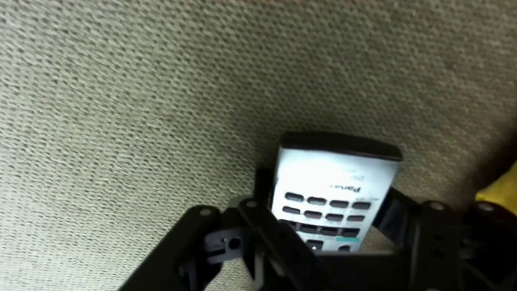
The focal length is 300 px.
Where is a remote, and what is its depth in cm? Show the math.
Location: (337, 171)
Edge pixels: (273, 182), (383, 202)
Size in pixels = √((383 - 273)² + (202 - 182)²) = 112 px
Physical size ≈ 5.1 cm
Distance from the camera = focal length × physical size / size in pixels = 300 × 5.1 / 112 = 13.7 cm
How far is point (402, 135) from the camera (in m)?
0.161
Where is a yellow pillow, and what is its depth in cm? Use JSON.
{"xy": [501, 190], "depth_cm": 15.6}
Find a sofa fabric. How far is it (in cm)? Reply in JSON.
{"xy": [141, 101], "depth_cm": 13.7}
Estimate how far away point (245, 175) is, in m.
0.165
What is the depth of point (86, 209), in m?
0.167
